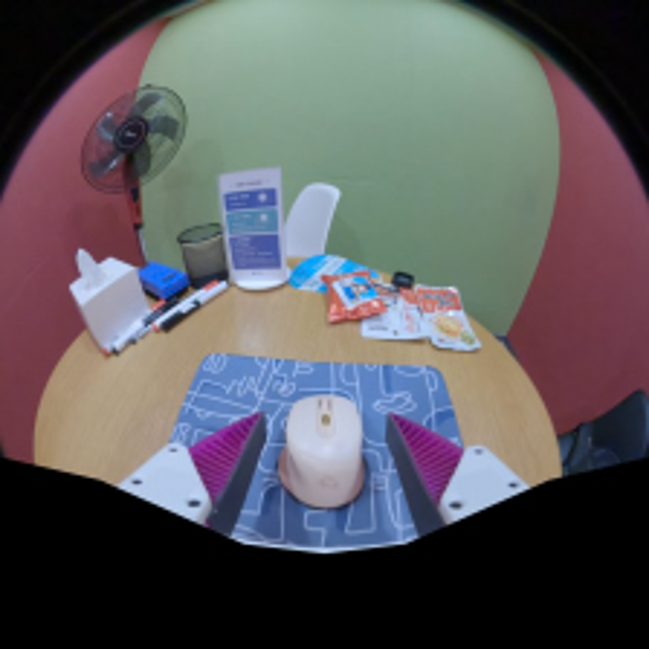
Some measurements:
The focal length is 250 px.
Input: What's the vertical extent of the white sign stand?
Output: 0.189 m
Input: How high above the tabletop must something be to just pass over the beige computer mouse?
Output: 0.052 m
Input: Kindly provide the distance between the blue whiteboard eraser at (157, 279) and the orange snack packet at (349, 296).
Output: 0.334 m
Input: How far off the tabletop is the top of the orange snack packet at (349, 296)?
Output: 0.031 m
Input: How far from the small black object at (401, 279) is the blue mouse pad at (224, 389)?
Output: 0.349 m
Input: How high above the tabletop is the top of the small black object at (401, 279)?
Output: 0.016 m
